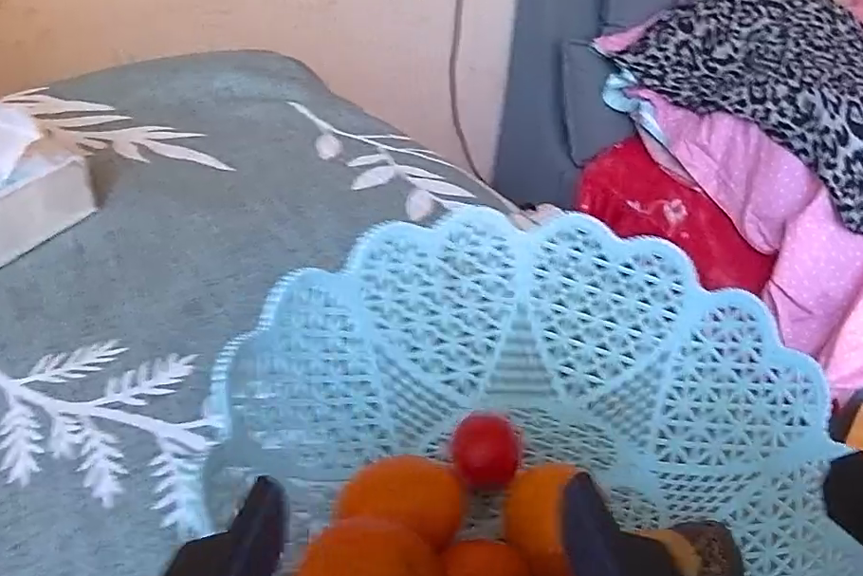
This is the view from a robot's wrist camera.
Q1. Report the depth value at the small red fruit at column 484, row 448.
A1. About 19 centimeters.

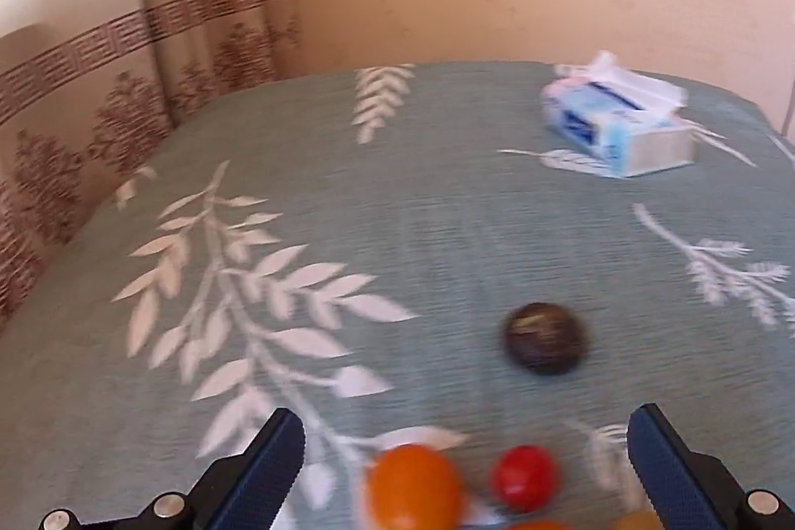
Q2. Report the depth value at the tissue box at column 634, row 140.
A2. About 34 centimeters.

